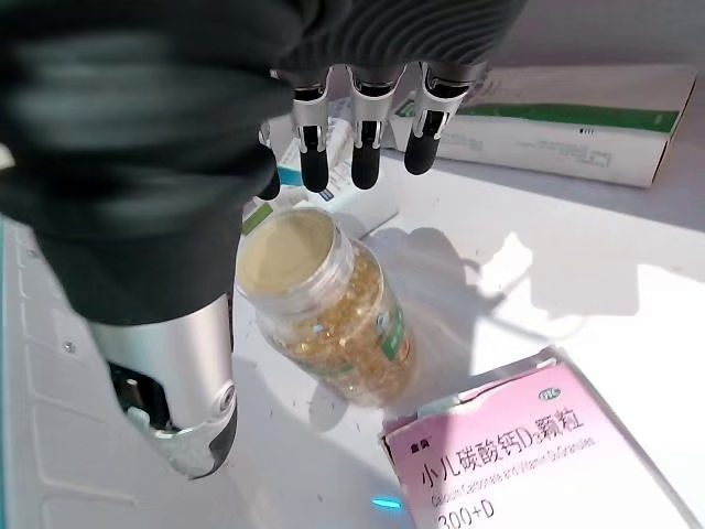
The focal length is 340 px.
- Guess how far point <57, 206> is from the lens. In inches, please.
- 1.7 inches.
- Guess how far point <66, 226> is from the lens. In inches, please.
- 1.8 inches.
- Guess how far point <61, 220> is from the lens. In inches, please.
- 1.8 inches.
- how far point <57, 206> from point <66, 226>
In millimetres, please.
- 3 millimetres.
